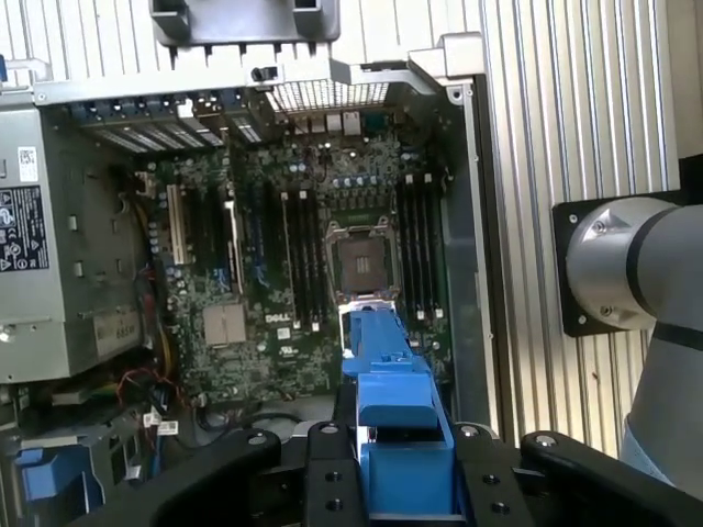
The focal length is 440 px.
**What's the camera's distance to the spot at (131, 142)?**
0.431 metres from the camera.

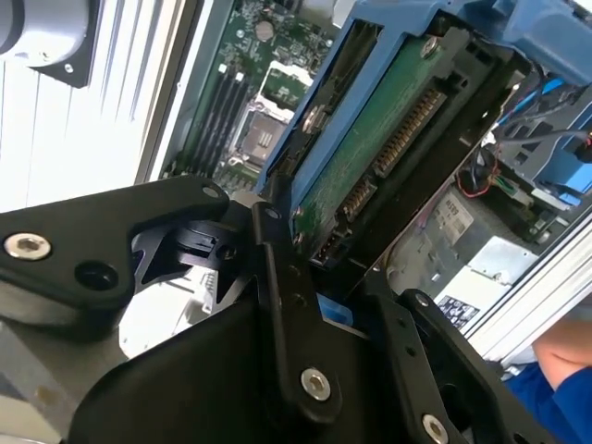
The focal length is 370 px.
**What's the camera's distance to the spot at (580, 235)?**
0.371 metres from the camera.

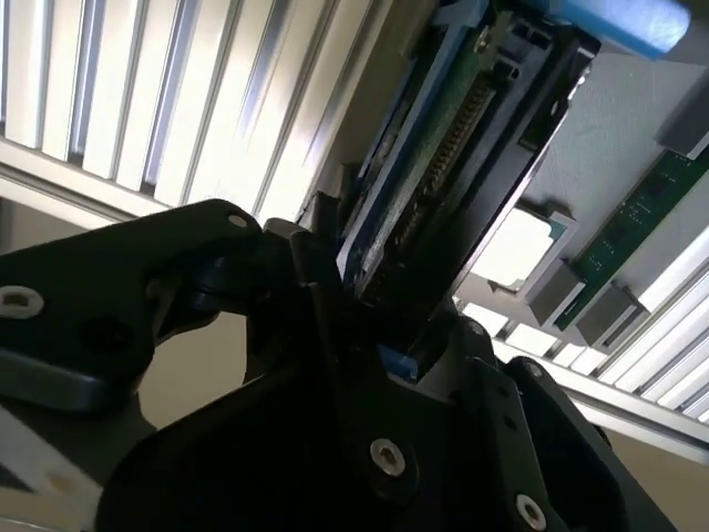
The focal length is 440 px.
**What's the camera's distance to the spot at (245, 45)?**
0.215 metres from the camera.

